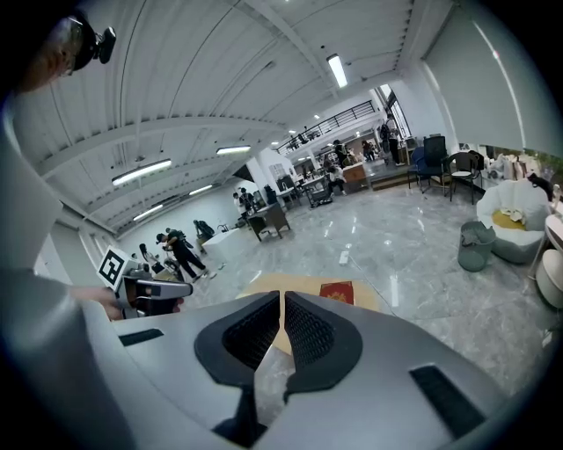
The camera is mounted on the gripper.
In the comparison between point x=371, y=199 and point x=317, y=202, the closer to the camera is point x=371, y=199.
Seen from the camera, point x=293, y=197 lies at a depth of 16 feet.
The distance separating point x=293, y=197 and point x=371, y=199 is roughly 10 feet.
Measured from the camera, point x=209, y=267 is 11 feet away.
Between point x=215, y=226 and point x=246, y=280, the one more in the foreground is point x=246, y=280.
Point x=201, y=173 is at a depth of 14 feet.
The distance of point x=215, y=226 from point x=317, y=202 is about 14 feet.
The estimated distance from point x=201, y=173 to point x=209, y=267 is 11 feet.
